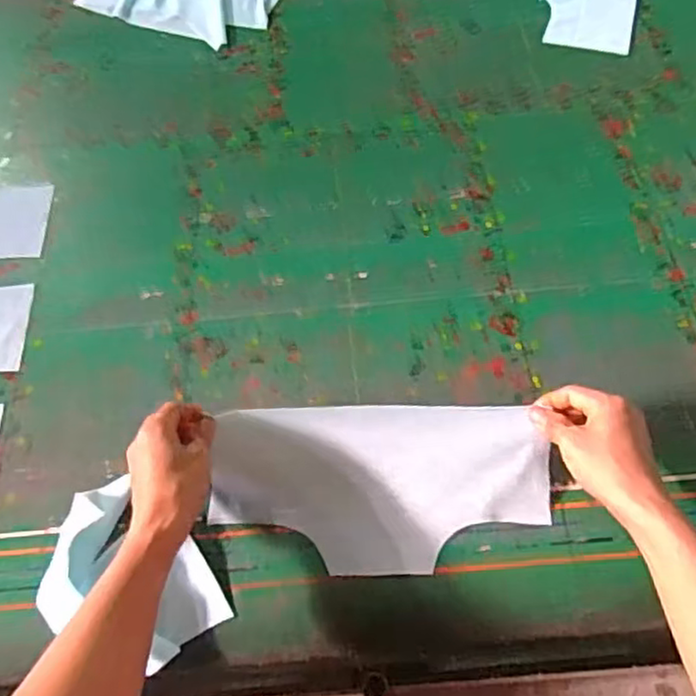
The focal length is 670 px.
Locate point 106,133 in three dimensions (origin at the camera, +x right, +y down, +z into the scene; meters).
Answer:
(-0.320, -0.284, 0.869)

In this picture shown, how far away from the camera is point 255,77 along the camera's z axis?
0.903 metres

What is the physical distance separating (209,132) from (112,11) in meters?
0.332

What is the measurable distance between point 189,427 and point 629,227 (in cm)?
52.2

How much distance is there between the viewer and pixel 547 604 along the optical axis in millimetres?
572

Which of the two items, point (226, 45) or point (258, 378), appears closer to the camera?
point (258, 378)

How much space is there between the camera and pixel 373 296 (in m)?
0.722

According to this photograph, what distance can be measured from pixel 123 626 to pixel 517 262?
1.721 ft

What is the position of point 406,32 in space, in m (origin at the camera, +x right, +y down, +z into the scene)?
(0.081, -0.441, 0.924)

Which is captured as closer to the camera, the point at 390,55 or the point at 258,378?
the point at 258,378

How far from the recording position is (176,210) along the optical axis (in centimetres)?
79.0

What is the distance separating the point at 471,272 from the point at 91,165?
1.647 ft

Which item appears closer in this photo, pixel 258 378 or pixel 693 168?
pixel 258 378

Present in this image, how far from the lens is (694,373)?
660 millimetres

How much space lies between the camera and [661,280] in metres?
0.718

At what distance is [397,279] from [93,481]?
0.372m

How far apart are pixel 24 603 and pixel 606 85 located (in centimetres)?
88.3

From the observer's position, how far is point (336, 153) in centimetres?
83.0

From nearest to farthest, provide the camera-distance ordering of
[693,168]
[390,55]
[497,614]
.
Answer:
[497,614] < [693,168] < [390,55]

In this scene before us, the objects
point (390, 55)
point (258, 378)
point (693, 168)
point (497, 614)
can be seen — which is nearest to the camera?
point (497, 614)

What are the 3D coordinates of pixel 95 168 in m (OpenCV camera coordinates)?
(-0.324, -0.230, 0.841)

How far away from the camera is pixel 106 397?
0.673 meters

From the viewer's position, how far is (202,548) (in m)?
0.589
